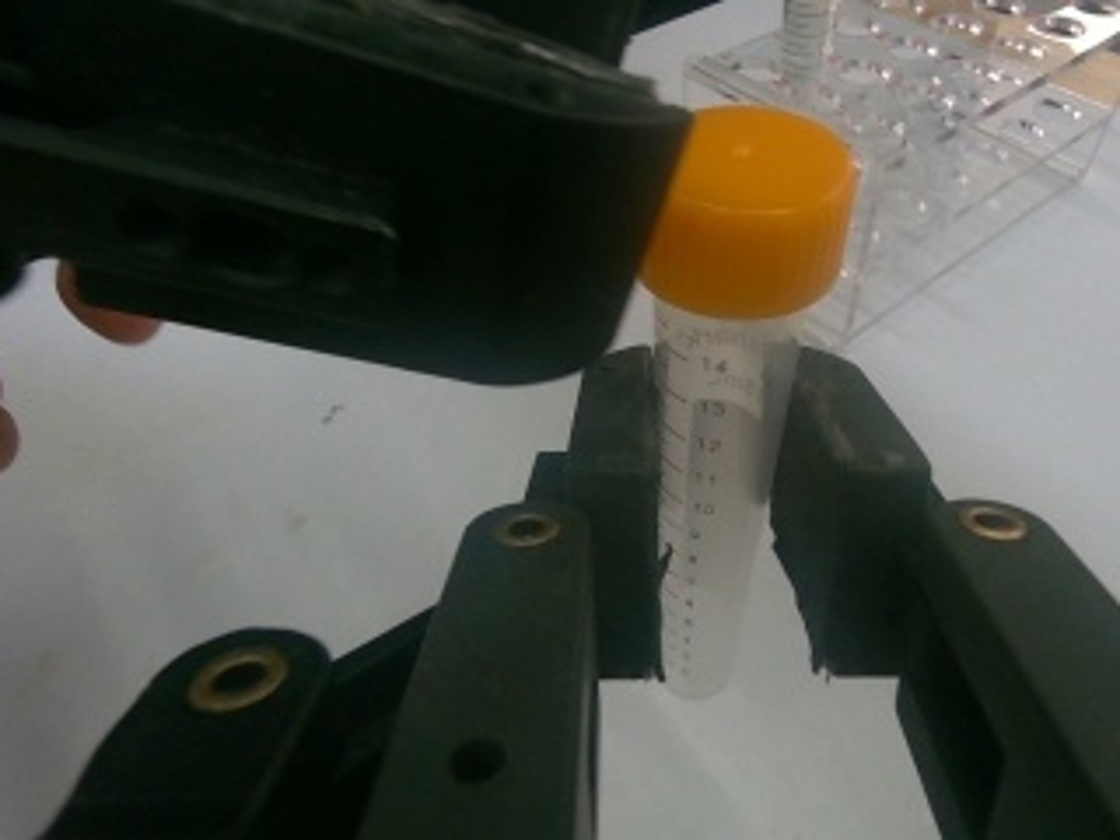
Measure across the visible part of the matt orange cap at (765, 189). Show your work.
Real size ≈ 1.8 cm
Edges: (723, 317), (792, 112)
Size in pixels = sqrt((792 - 723)^2 + (317 - 112)^2) = 216 px
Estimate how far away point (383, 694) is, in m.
0.07
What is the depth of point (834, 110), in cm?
22.3
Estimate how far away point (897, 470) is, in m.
0.07
